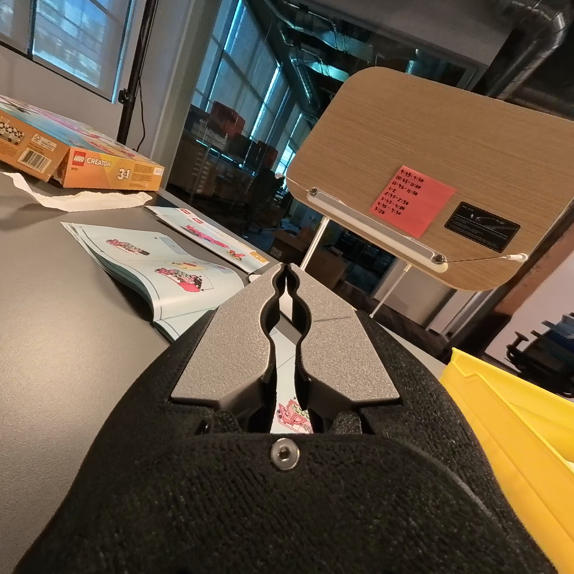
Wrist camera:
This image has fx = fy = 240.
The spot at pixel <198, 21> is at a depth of 265.4 cm.
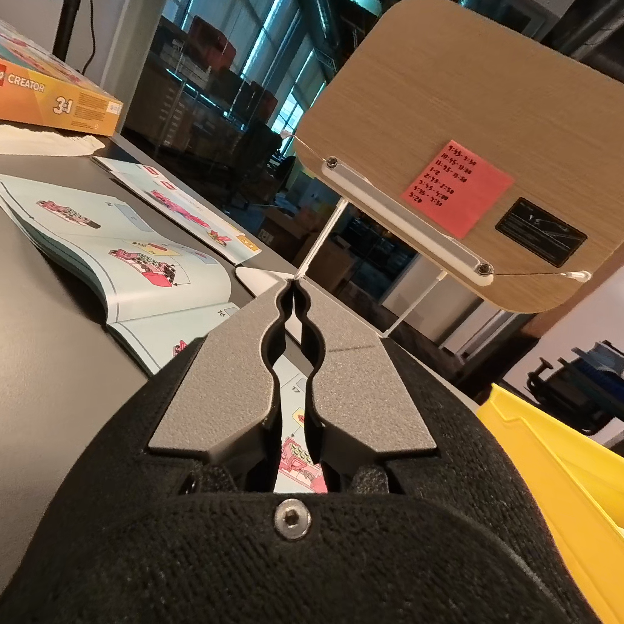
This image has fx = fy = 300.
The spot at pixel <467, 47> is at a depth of 33.1 cm.
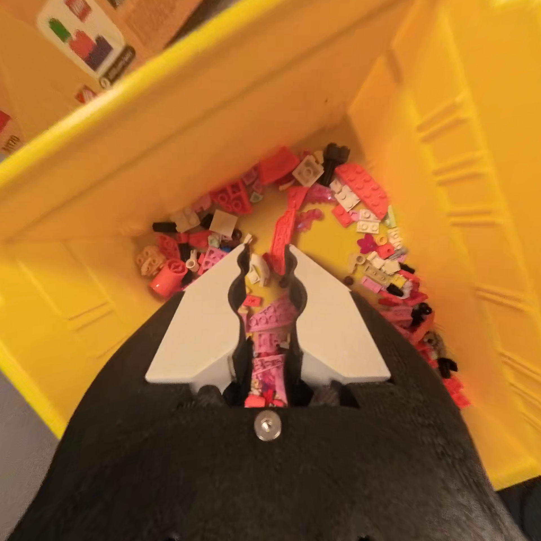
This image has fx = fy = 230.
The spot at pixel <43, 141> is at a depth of 7.0 cm.
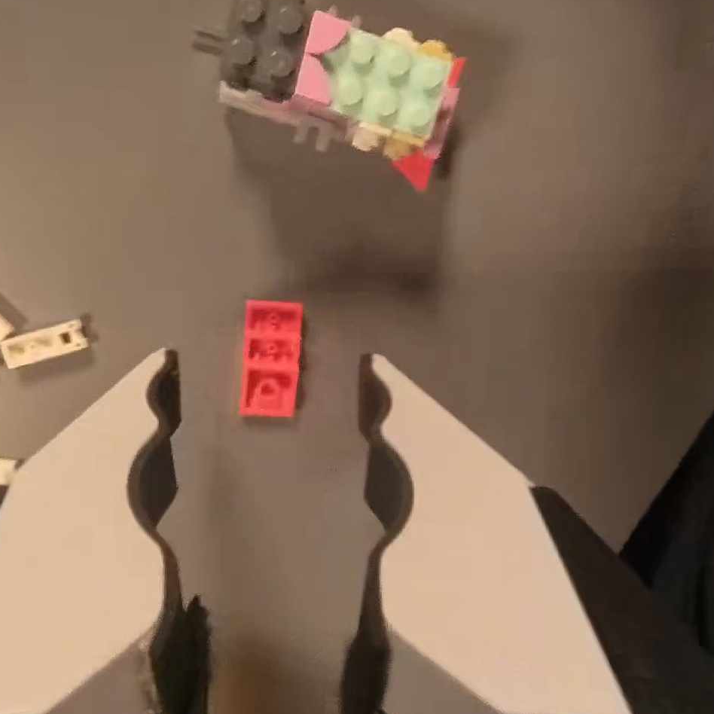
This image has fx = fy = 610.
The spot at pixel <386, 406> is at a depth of 11.8 cm.
